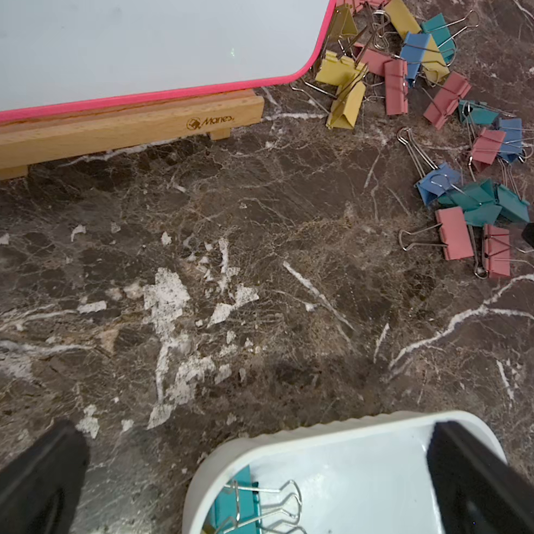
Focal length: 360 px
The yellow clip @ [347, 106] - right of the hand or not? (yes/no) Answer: Yes
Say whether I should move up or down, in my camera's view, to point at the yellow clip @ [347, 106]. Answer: Up
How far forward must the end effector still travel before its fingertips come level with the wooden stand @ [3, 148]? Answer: 13.7 cm
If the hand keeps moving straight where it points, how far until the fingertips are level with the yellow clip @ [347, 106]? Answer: 30.0 cm
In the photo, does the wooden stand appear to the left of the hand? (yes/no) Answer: Yes
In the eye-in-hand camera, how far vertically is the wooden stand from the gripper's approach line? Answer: Up by 3.6 cm
